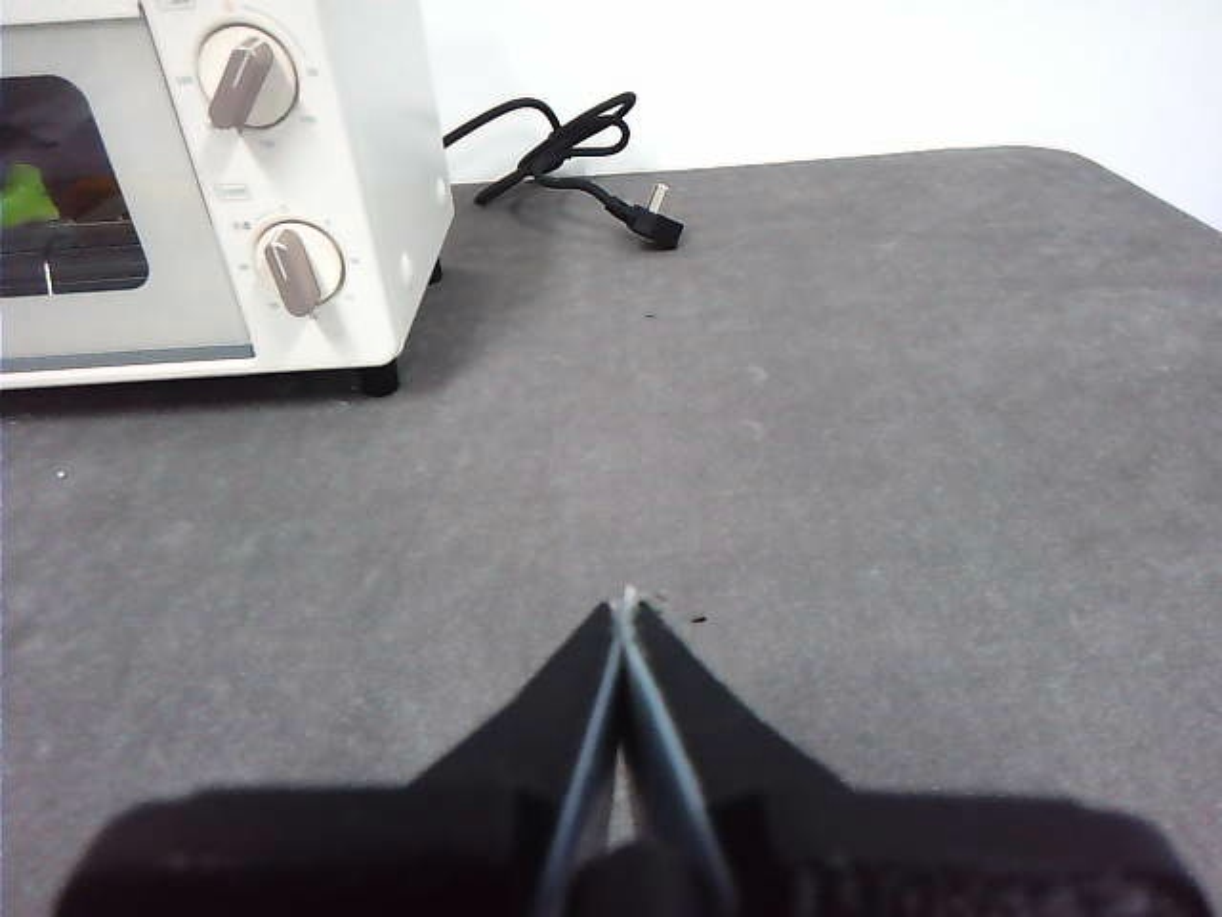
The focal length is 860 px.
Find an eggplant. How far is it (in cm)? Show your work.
Location: (29, 193)
Endpoints: (29, 165), (29, 222)
Apparent size = 222 − 165 = 57 px
Physical size ≈ 2.4 cm
Depth = focal length × physical size / apparent size = 860 × 2.4 / 57 = 36.2 cm
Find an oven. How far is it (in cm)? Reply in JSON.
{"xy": [361, 115], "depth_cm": 36.1}
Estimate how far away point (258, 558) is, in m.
0.327
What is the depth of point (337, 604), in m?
0.305
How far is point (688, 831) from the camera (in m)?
0.082
